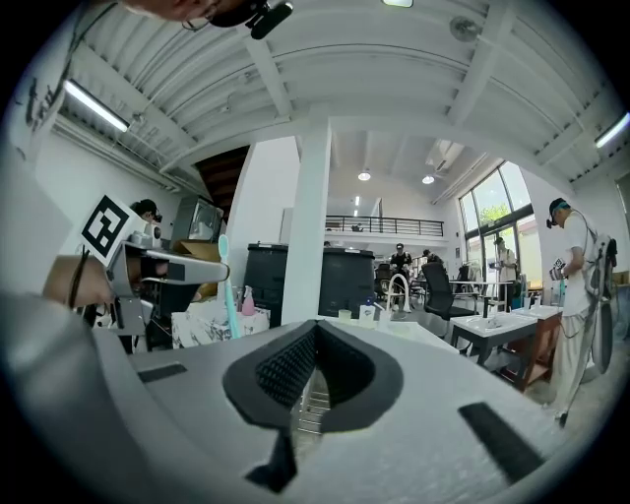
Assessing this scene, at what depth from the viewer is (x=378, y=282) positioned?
3988 millimetres

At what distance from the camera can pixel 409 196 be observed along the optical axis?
6284 mm

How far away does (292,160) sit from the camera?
2.965m

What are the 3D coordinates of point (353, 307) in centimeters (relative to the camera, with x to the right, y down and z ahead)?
(32.3, 51.9, 121.5)

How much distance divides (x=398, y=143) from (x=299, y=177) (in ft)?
18.987

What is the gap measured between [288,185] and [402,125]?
7.378 ft

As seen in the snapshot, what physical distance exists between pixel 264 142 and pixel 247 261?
172.6 cm

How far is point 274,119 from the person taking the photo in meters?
1.372

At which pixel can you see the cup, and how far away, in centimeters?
(344, 315), 85.5 centimeters

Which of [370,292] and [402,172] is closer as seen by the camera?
[370,292]

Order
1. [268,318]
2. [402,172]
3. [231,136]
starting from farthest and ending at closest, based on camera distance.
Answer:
[402,172] > [231,136] > [268,318]

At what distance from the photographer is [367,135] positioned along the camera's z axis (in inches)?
178.90

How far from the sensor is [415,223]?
6.114 metres

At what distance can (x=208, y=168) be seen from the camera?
2191mm

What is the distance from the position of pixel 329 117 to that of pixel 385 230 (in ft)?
19.873

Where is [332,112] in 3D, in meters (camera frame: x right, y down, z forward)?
(0.166, -1.442, 1.252)

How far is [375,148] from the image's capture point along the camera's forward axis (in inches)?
198.84

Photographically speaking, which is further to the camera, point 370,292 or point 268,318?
point 370,292
